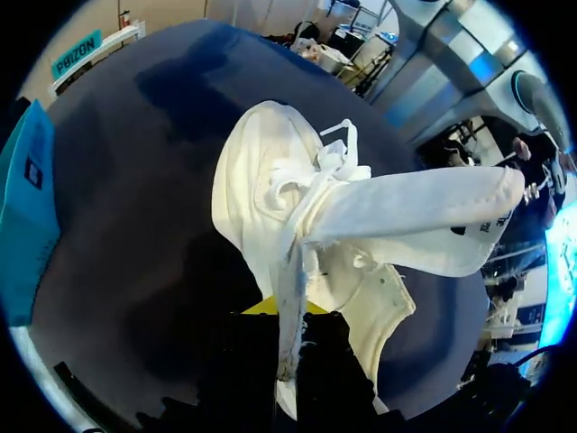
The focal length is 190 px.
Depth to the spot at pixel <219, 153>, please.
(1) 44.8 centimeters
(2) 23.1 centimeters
(2) 23.1 centimeters
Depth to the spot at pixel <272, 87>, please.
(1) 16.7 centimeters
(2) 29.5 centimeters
(2) 29.5 centimeters
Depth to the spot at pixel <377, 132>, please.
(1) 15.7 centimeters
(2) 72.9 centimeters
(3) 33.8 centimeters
(3) 33.8 centimeters
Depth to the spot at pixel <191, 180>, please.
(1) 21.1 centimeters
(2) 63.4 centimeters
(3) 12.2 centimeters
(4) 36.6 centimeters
(1) 21.1 centimeters
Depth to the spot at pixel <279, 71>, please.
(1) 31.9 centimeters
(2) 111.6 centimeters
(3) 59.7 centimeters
(1) 31.9 centimeters
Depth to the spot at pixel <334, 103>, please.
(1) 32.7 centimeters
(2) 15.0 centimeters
(1) 32.7 centimeters
